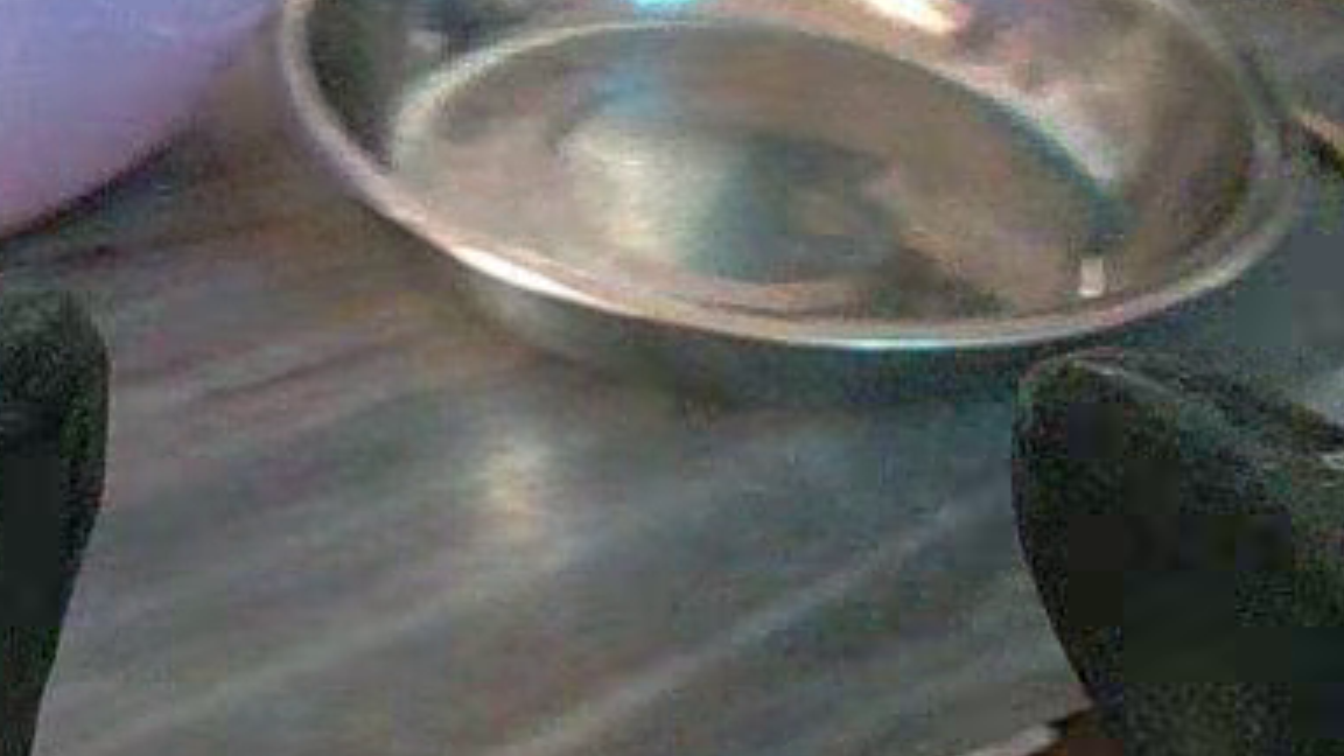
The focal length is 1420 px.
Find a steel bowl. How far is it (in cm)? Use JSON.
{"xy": [736, 124], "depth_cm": 25.1}
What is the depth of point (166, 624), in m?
0.164
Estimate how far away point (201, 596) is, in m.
0.167
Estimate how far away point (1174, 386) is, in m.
0.089
